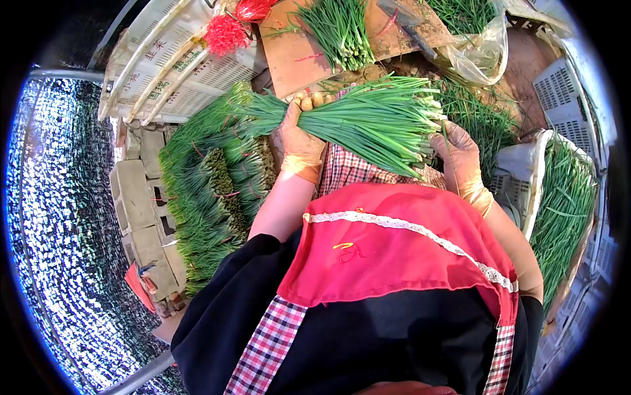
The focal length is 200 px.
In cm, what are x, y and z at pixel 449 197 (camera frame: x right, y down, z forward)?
(13.7, 0.6, 17.3)

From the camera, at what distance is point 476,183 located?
20.6 centimetres

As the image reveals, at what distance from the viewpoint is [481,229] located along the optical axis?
154 mm

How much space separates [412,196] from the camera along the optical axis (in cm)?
18.1

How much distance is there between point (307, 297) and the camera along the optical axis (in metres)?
0.134

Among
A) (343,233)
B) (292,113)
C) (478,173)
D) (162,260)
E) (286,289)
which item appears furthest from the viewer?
(162,260)

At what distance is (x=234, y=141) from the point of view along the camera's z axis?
0.805 meters

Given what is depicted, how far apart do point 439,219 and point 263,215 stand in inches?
10.32

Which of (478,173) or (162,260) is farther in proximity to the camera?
(162,260)

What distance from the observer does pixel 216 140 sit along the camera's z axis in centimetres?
82.1

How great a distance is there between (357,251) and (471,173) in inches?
7.60

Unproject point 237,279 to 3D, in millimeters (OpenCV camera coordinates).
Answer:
(-64, 73, 148)

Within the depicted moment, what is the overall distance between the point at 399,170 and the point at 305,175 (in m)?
0.151

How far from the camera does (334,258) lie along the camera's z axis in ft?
0.503

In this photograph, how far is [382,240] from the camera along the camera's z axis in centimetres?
15.4

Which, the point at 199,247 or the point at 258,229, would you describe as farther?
the point at 199,247

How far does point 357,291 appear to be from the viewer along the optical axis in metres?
0.122

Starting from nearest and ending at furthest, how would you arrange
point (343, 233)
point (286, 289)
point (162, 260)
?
point (286, 289) < point (343, 233) < point (162, 260)

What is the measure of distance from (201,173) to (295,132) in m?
0.683

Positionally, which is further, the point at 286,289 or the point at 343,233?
the point at 343,233

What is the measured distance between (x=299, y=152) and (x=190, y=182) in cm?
79.1

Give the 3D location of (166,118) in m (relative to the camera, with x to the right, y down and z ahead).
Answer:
(-0.714, -0.351, 0.727)

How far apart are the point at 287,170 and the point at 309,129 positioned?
7.7cm
